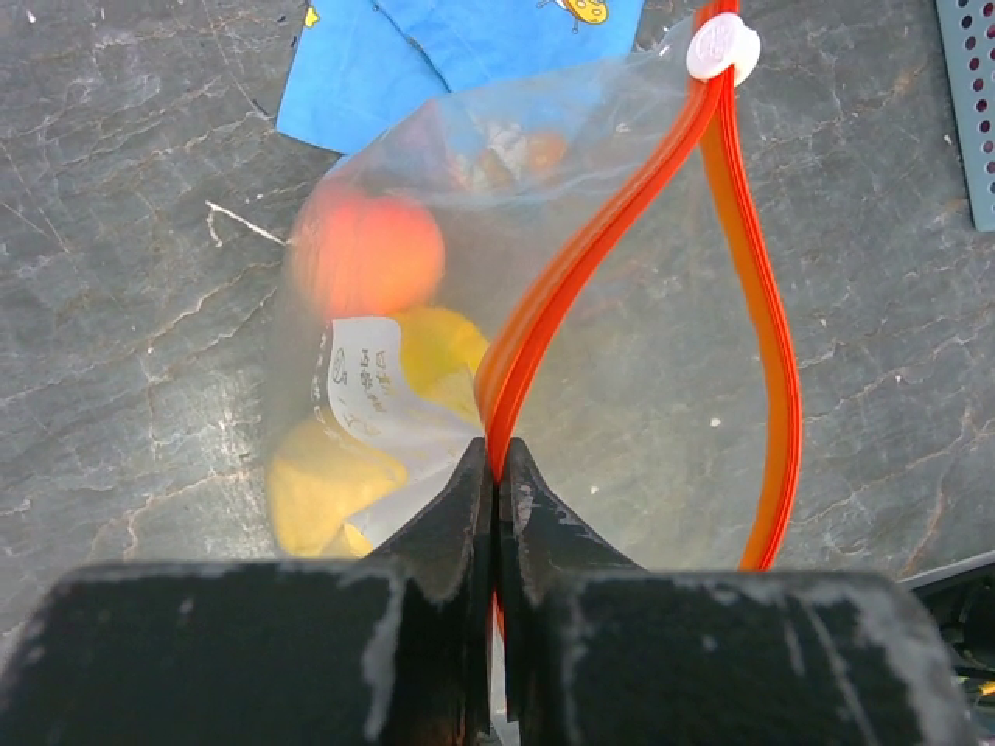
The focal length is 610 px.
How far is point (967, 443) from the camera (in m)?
0.468
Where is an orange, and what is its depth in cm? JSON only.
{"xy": [367, 257], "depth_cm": 33.3}
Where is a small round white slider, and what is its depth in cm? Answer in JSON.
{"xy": [723, 42], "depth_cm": 14.0}
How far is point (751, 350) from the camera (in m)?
0.418
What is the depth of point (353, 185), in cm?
34.3
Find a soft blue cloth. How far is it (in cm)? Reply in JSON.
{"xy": [370, 61], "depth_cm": 34.8}
